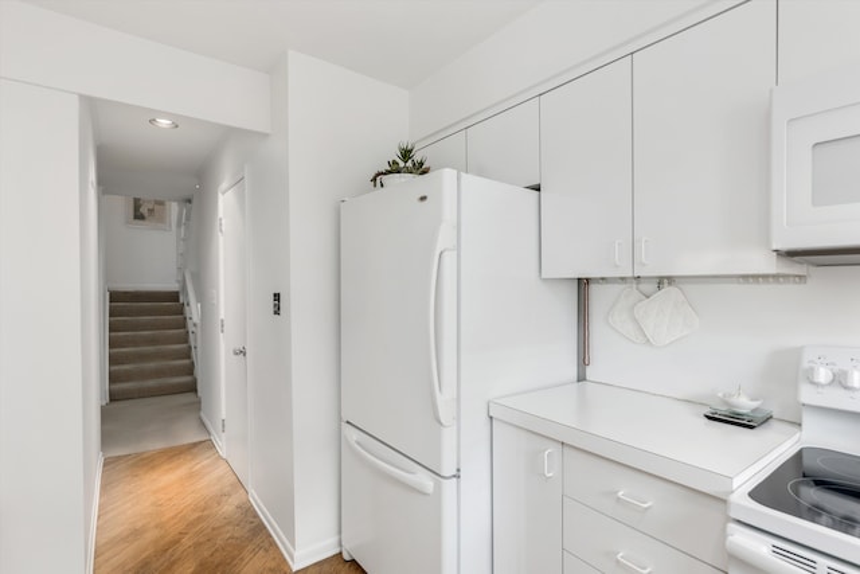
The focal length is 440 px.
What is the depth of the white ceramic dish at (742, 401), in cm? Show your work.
Endpoints: (717, 394), (758, 408)
True size ≈ 14.5 cm
Size in pixels = √((758 - 717)² + (408 - 394)²) = 43 px
Distance = focal length · true size / size in pixels = 440 · 14.5 / 43 = 148.4 cm
